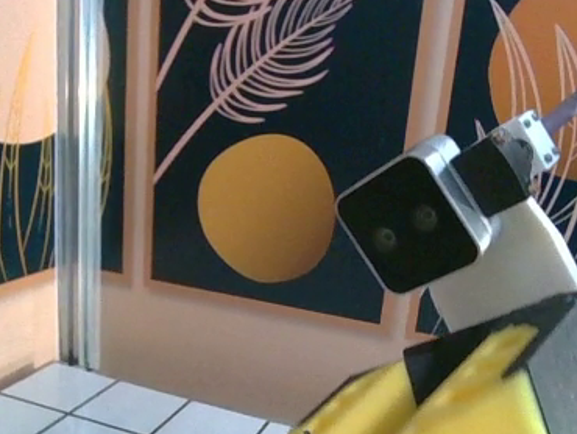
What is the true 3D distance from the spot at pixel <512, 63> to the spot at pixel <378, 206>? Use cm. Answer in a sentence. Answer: The distance from the spot at pixel <512, 63> to the spot at pixel <378, 206> is 50 centimeters.
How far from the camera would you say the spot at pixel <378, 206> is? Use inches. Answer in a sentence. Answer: Seen from the camera, the spot at pixel <378, 206> lies at a depth of 8 inches.
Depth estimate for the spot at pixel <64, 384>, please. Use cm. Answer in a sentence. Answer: The estimated depth of the spot at pixel <64, 384> from the camera is 73 centimeters.
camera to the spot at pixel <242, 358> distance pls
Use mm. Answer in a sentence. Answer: In camera coordinates, the spot at pixel <242, 358> has a depth of 787 millimeters.
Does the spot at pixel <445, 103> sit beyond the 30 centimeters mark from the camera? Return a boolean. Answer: True
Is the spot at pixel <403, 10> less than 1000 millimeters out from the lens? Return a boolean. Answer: True
